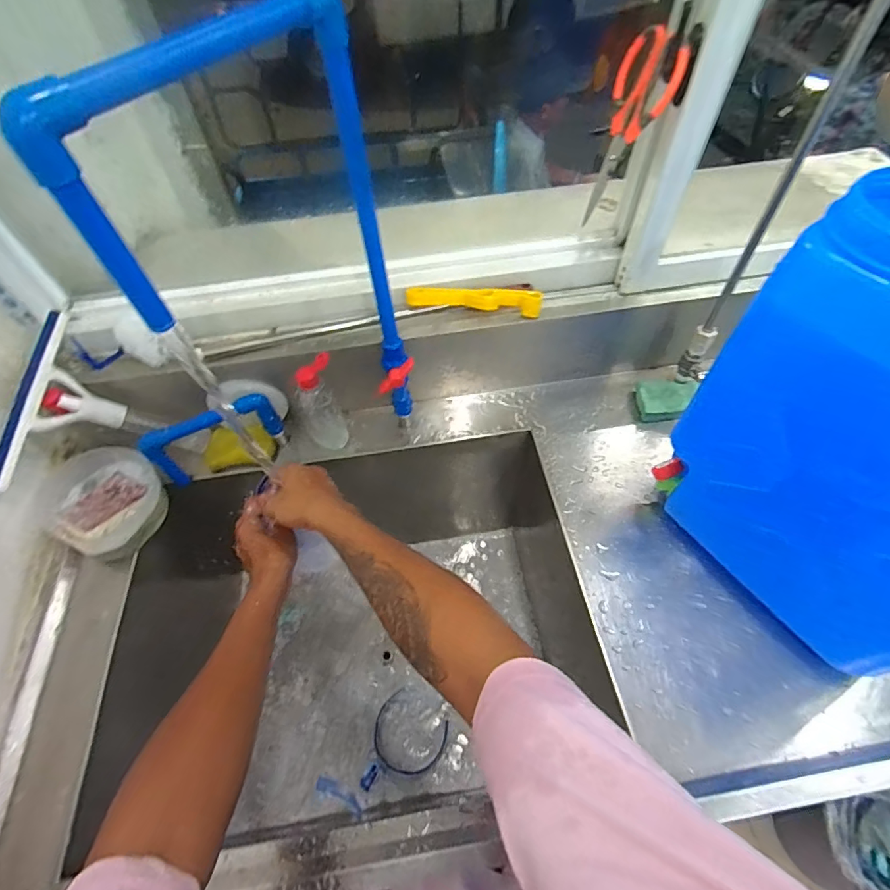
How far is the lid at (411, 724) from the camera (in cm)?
84.8
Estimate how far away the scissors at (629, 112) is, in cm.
57.6
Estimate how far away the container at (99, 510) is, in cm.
67.2
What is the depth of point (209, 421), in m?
0.689
